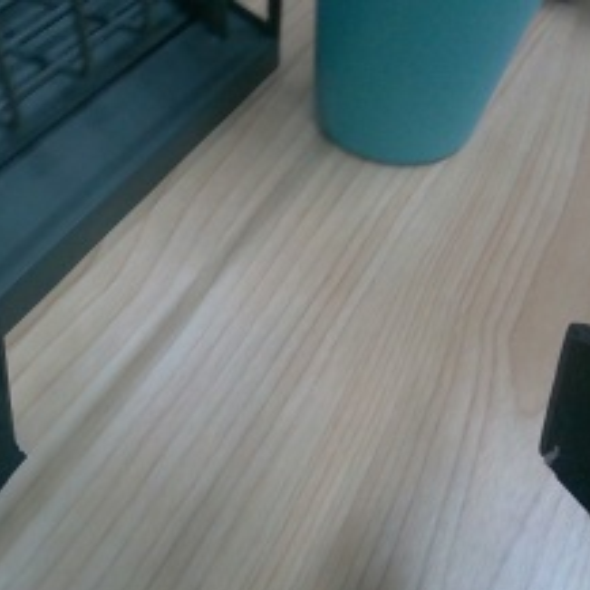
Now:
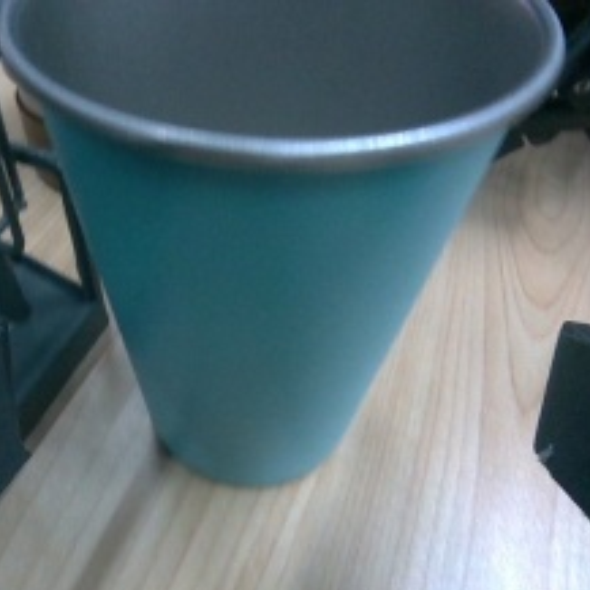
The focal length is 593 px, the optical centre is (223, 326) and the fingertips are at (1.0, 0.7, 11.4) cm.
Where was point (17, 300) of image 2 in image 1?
[221, 22]
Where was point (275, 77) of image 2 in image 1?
out of view
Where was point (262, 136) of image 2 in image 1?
out of view
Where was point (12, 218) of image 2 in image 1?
out of view
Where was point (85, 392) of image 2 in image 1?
[264, 101]
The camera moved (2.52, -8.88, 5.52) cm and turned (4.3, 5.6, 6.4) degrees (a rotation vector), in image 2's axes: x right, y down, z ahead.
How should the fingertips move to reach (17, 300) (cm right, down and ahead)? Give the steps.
In image 1: (221, 22)
Lens distortion: small
Without the rotation = (221, 22) rotated by (-4.3, -5.6, -6.4) degrees = (133, 79)
Parallax in y = 79 - 300 = -221 px
Pixels from centre = 79 - 326 = -247 px
Depth = (focal length * move down - pixels from centre * move ahead) / parallax = (593 * (-8.88) - (-247) * 5.52) / (-221) = (-5265.84 - (-1363.44)) / (-221) = -3902.4 / (-221) = 17.7 cm
Right of the camera = (x - centre x) * depth / focal length = (17 - 223) * 17.7 / 593 = -6.1 cm
Down from the camera = (y - centre y) * depth / focal length = (300 - 326) * 17.7 / 593 = -0.8 cm
From the fingertips = (right, down, depth) - fingertips = (-6.1, -0.8, 17.7) - (1.0, 0.7, 11.4) = (-7.1, -1.5, 6.3) cm
Between the fingers? no
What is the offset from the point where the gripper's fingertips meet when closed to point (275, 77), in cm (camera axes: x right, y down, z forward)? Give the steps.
In image 1: out of view, so can't triangulate
Depth ≈ 13.2 cm
Right of the camera = (x - centre x) * depth / focal length = (275 - 223) * 13.2 / 593 = 1.2 cm
Down from the camera = (y - centre y) * depth / focal length = (77 - 326) * 13.2 / 593 = -5.5 cm
From the fingertips = (right, down, depth) - fingertips = (1.2, -5.5, 13.2) - (1.0, 0.7, 11.4) = (0.2, -6.2, 1.8) cm
Between the fingers? no
